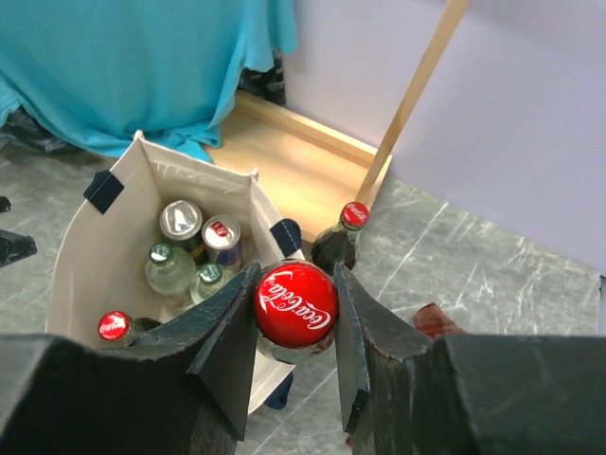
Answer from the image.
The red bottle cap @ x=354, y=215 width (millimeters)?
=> approximately 26 millimeters
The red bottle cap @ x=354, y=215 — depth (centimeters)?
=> approximately 37.6 centimeters
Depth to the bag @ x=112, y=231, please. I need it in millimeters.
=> approximately 409 millimeters
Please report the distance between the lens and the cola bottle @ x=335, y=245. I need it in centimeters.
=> approximately 43.8 centimeters
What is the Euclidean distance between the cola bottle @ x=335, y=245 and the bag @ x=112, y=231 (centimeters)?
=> approximately 25.1 centimeters
